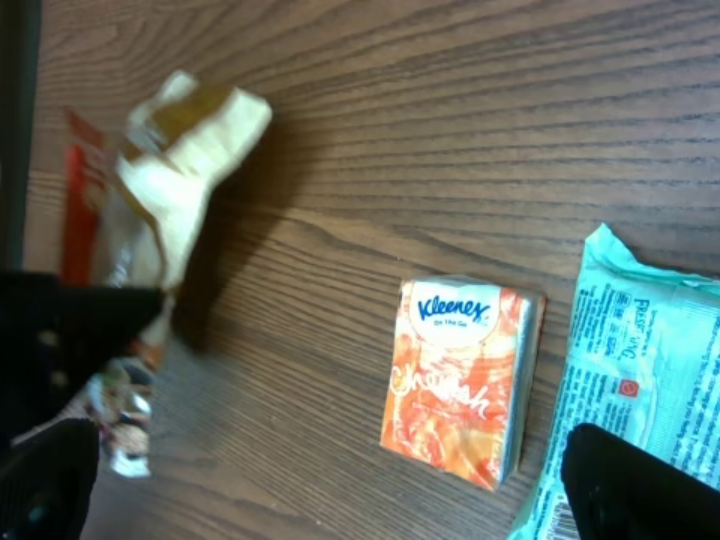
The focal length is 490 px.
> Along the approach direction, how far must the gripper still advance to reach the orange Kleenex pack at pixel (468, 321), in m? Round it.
About 0.08 meters along the axis.
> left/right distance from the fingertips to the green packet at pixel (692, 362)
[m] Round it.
About 0.10 meters right, I think.
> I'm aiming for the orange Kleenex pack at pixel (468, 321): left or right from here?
Right.
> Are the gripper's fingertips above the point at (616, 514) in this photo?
Yes.
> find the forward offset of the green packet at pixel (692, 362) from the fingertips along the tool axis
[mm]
Approximately 45 millimeters.
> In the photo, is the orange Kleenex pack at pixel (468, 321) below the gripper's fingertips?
No.
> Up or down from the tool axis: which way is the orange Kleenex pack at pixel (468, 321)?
Move down.
